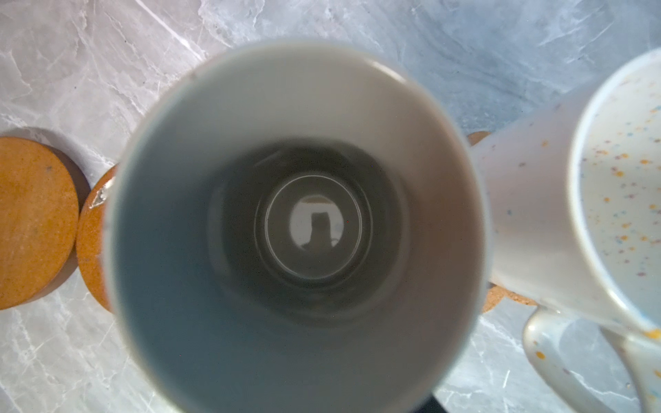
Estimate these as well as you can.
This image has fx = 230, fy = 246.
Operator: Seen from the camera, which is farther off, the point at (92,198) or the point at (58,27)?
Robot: The point at (58,27)
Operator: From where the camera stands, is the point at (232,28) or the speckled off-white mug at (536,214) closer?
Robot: The speckled off-white mug at (536,214)
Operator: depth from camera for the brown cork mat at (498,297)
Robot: Approximately 6.3 inches
